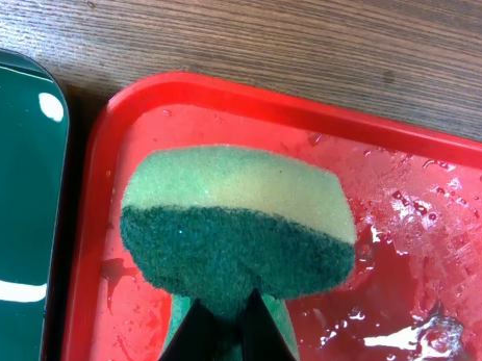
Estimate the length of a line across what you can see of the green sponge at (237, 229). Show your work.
True span: about 4.4 cm
Opposite edges: (223, 319), (251, 150)
Span in pixels = sqrt((251 - 223)^2 + (319 - 150)^2) = 171 px
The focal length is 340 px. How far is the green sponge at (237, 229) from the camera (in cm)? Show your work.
Depth = focal length * true span / span in pixels = 340 * 4.4 / 171 = 8.7 cm
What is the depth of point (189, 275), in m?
0.084
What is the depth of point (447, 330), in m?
0.243
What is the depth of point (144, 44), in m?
0.176
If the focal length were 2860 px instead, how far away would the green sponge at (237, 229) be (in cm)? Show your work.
Depth = focal length * true span / span in pixels = 2860 * 4.4 / 171 = 73.6 cm
